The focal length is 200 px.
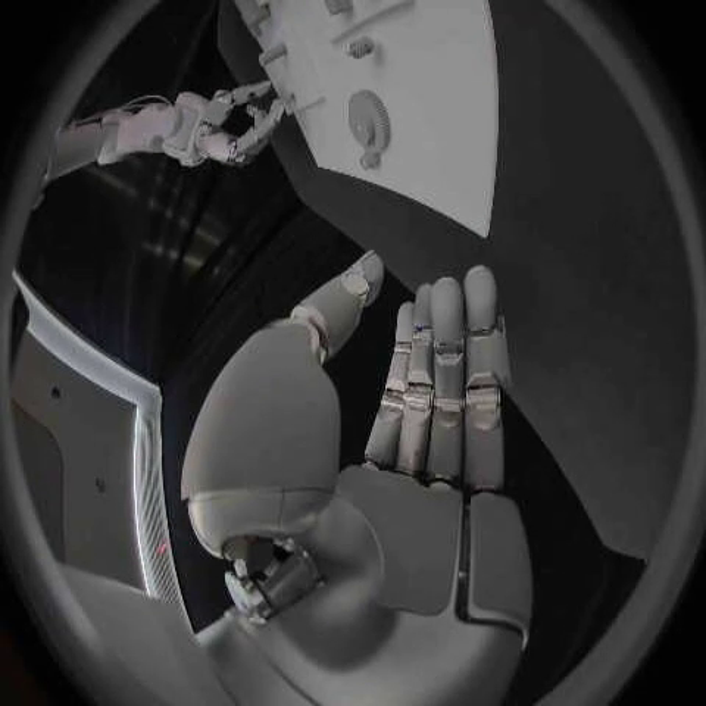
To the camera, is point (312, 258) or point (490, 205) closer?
point (490, 205)

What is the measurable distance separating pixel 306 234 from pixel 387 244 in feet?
4.558

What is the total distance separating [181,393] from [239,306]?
77.0cm

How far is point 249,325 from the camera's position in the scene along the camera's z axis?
130.7 centimetres

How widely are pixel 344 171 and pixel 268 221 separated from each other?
156.6 cm

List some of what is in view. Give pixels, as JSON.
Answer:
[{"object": "board", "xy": [443, 134]}]

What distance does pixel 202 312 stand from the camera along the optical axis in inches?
59.77

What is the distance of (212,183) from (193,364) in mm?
1132

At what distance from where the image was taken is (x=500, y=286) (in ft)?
0.593

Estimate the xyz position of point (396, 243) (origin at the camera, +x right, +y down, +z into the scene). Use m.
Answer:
(0.070, -0.155, 0.328)

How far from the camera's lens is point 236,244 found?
142.5 centimetres

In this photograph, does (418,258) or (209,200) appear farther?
(209,200)

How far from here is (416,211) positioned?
0.748 feet

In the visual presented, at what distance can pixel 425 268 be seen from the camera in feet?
0.988

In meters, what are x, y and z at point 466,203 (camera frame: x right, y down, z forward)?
(0.101, -0.110, 0.149)

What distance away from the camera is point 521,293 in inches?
6.23

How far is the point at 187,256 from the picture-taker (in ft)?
3.889
